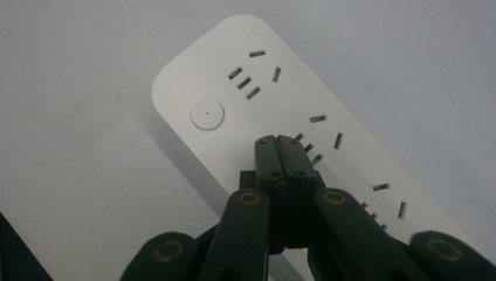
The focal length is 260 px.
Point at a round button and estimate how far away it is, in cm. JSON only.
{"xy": [207, 112], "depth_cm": 11.5}
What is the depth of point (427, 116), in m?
0.153
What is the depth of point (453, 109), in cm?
15.4
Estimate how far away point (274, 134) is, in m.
0.115
